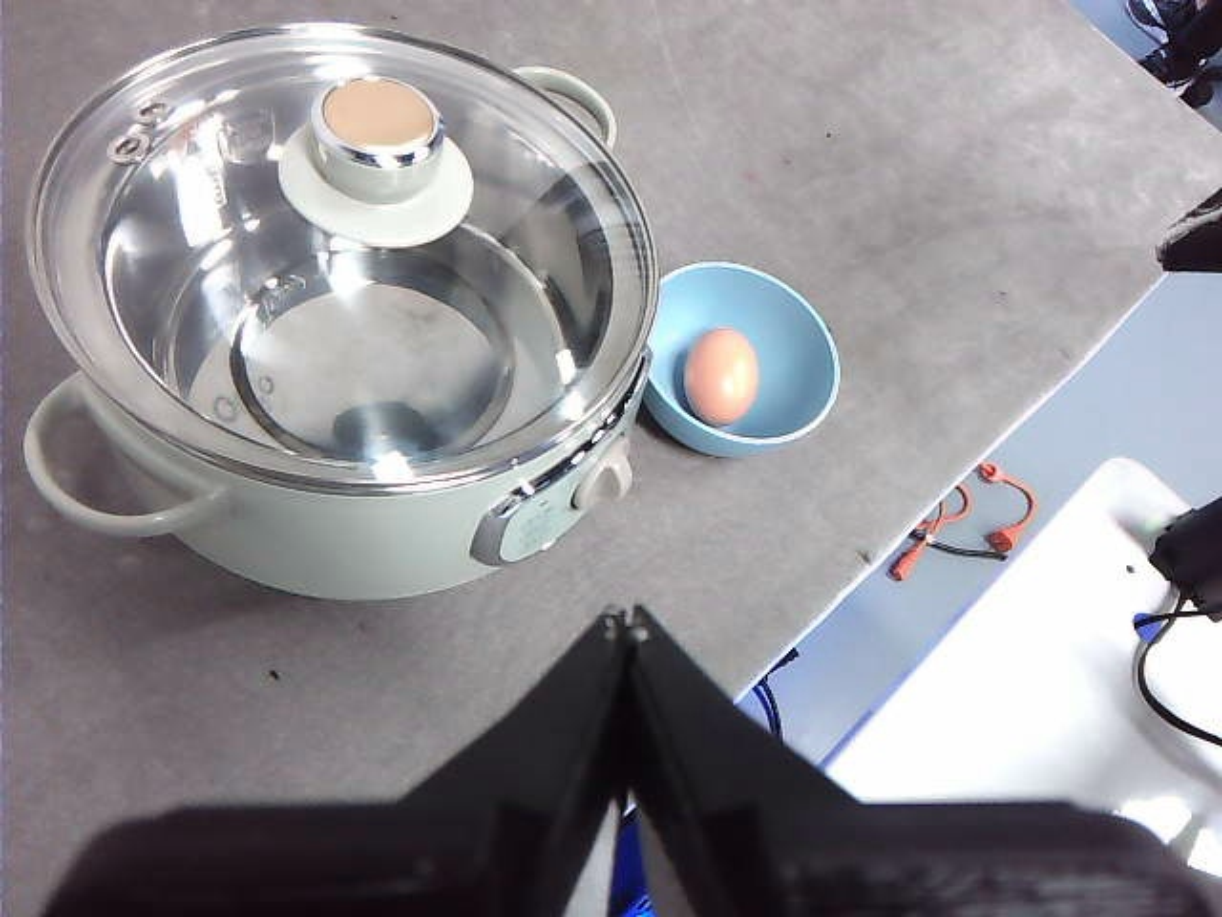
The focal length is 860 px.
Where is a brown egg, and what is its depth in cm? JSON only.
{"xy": [722, 363], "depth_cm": 48.9}
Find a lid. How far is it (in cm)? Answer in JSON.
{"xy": [367, 325], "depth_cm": 45.6}
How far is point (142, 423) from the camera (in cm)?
30.2
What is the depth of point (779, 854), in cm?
5.3
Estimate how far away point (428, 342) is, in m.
0.462
